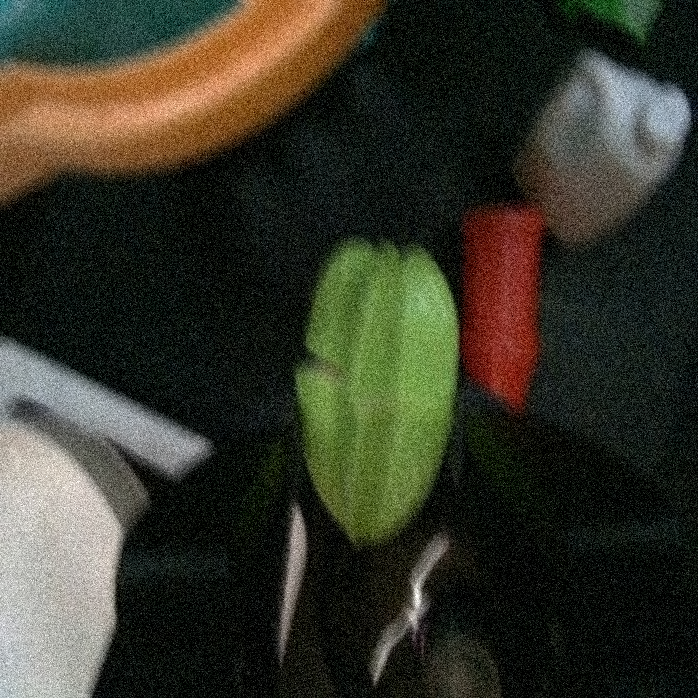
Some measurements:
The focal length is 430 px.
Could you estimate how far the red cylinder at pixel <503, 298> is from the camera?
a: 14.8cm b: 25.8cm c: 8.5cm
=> a
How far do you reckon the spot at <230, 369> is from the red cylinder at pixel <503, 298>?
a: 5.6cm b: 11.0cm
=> b
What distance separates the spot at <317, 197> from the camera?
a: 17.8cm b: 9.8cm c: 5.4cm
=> a
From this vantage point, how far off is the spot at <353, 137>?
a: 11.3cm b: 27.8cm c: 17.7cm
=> c
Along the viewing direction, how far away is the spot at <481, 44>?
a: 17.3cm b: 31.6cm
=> a
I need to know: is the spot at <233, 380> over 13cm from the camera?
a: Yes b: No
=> a
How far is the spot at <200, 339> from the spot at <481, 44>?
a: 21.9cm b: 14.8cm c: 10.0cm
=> b
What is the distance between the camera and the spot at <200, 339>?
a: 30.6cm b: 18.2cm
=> b
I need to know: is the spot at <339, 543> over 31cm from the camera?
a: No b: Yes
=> a
